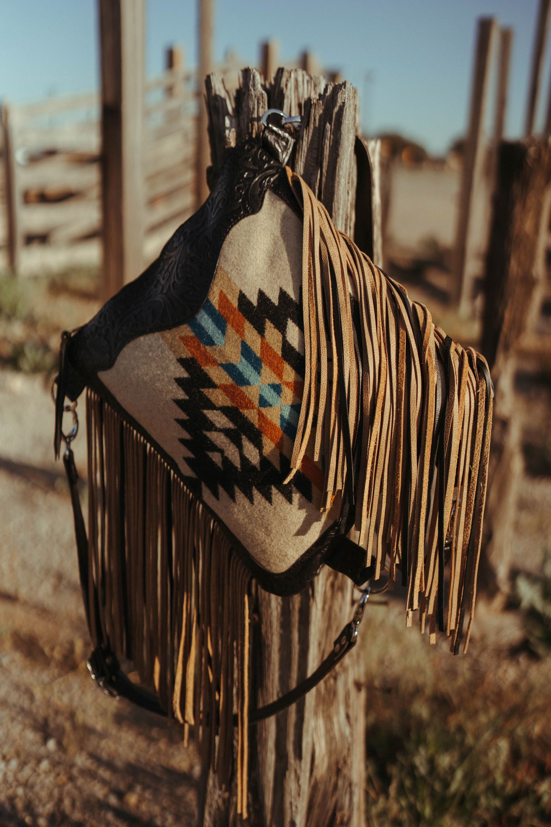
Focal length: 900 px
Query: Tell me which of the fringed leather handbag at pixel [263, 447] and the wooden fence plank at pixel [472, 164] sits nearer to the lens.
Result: fringed leather handbag
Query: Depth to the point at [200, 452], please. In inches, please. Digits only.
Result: 34.0
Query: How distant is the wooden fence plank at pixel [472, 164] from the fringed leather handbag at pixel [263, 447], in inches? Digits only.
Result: 135.0
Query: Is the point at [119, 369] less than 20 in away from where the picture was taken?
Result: no
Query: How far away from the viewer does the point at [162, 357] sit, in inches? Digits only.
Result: 33.8
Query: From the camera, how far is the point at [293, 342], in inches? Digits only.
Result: 32.3
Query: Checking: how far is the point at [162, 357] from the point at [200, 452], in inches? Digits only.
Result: 3.9
